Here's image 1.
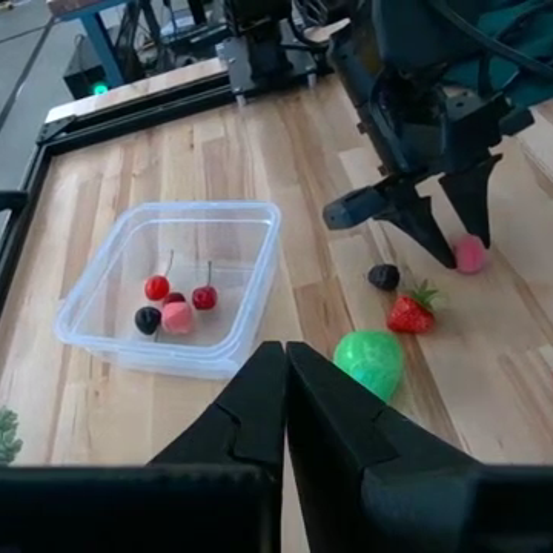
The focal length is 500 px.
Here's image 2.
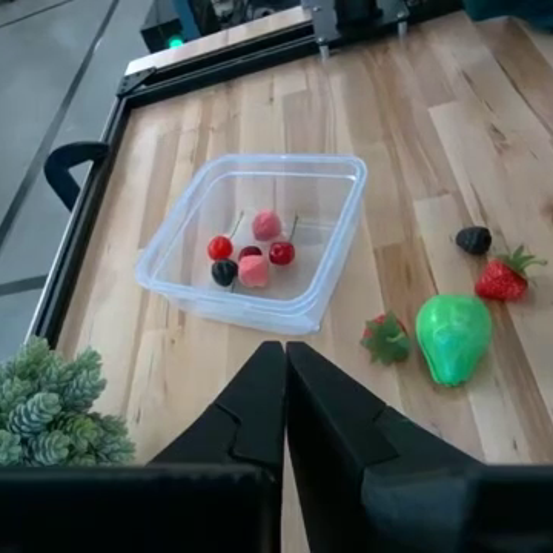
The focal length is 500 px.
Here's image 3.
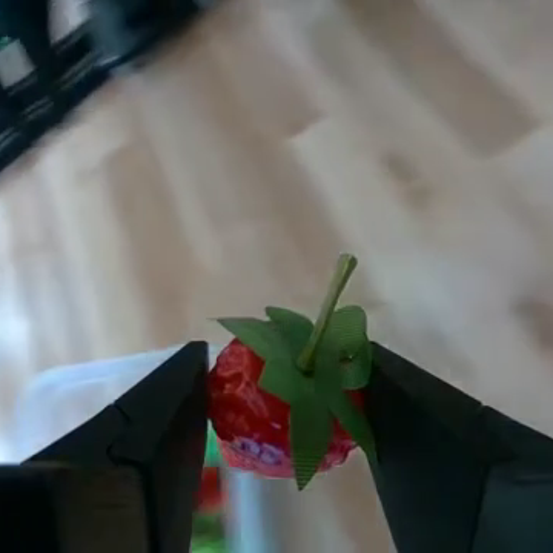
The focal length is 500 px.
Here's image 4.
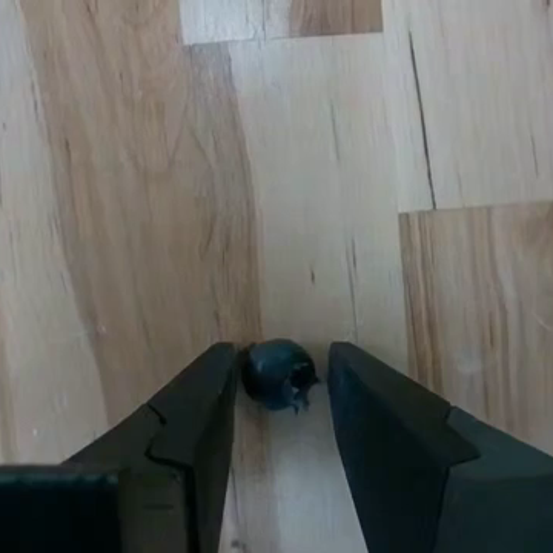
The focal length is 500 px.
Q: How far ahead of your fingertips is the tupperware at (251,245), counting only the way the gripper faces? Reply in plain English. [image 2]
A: 39 cm forward.
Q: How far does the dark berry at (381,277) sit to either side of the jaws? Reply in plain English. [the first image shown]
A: Estimate: 11 cm to the right.
